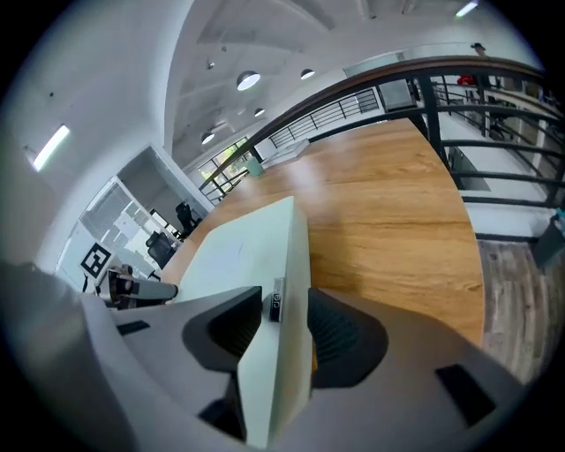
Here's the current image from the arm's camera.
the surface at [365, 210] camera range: 18.9 centimetres
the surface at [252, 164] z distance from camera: 67.7 centimetres
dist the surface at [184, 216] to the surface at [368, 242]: 354.8 centimetres
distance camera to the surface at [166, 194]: 393.0 centimetres
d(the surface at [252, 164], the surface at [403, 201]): 68.5 centimetres
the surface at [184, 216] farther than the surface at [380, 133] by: 238.9 centimetres
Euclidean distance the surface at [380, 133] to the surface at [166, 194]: 590.6 centimetres
